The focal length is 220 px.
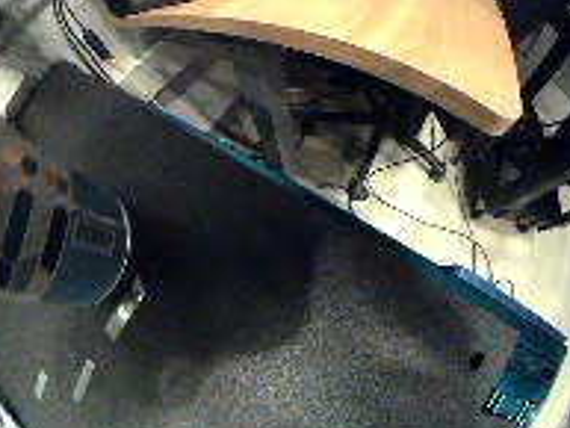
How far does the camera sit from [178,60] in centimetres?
59.4

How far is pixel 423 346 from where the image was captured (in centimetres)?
7.8

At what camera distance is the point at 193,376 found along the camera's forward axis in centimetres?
8.5

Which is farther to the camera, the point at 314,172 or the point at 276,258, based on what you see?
the point at 314,172

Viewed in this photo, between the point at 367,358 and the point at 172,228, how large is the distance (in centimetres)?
11.0

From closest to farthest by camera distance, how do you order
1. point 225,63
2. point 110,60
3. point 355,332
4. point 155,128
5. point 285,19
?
point 355,332
point 155,128
point 285,19
point 110,60
point 225,63

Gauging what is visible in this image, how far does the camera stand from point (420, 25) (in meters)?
0.156

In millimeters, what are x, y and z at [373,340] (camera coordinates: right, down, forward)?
(37, 54, 82)

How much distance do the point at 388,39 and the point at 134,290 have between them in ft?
0.860

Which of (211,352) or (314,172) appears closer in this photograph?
(211,352)

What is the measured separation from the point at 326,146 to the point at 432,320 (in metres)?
0.985

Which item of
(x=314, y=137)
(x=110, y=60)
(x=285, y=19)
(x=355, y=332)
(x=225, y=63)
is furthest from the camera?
(x=314, y=137)

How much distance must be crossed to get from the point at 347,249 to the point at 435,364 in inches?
2.70

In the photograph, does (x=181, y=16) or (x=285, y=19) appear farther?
(x=181, y=16)

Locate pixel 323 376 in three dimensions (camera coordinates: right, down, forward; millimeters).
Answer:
(16, 69, 80)

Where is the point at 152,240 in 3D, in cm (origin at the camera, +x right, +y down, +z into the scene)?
(-7.1, 1.5, 10.7)

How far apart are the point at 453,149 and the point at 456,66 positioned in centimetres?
108.0

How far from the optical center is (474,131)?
0.810 meters

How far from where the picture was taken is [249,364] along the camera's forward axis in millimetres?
85

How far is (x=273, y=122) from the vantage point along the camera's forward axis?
1.641 ft

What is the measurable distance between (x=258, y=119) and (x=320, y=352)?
0.542m

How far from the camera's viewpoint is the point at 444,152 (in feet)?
3.040

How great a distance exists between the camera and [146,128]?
0.133 m
